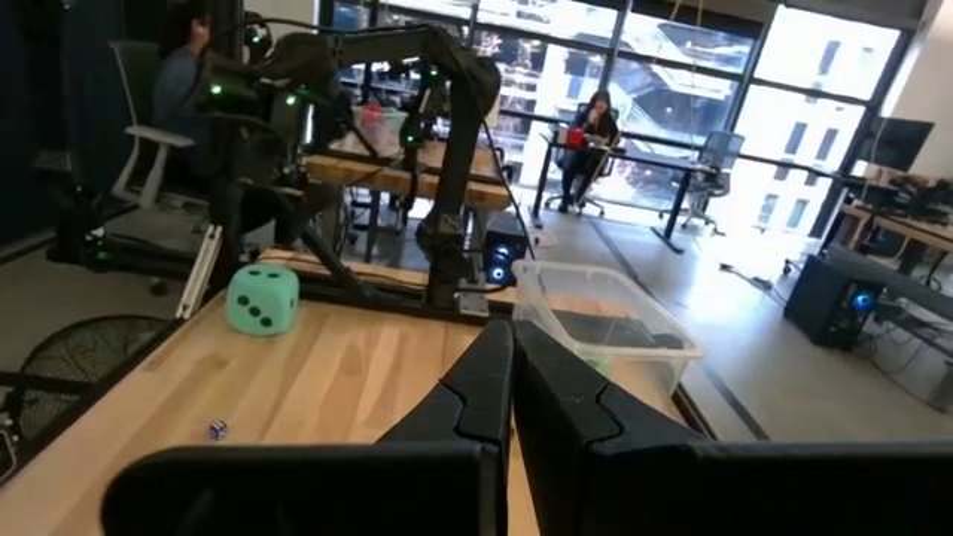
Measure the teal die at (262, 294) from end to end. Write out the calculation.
Real size ≈ 10.3 cm
Edges: (262, 264), (262, 335)
Size in the image = 335 − 264 = 71 px
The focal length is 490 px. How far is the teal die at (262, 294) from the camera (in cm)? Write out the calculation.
Distance from the camera = focal length × real size / size in the image = 490 × 10.3 / 71 = 71.1 cm
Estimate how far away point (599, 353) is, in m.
0.543
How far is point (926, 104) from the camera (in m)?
3.632
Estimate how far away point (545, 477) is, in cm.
8.0
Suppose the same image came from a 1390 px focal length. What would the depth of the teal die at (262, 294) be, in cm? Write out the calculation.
Distance from the camera = focal length × real size / size in the image = 1390 × 10.3 / 71 = 201.6 cm
